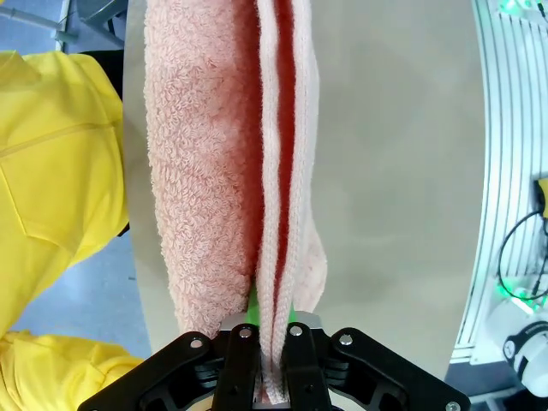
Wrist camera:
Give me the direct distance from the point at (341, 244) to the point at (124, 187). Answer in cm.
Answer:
about 39.0cm
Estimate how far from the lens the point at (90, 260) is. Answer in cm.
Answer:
about 162.8cm
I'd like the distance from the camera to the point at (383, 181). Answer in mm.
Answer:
about 438mm
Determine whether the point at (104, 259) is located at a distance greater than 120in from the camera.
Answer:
nope
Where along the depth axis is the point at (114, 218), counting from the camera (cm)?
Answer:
about 52.0cm
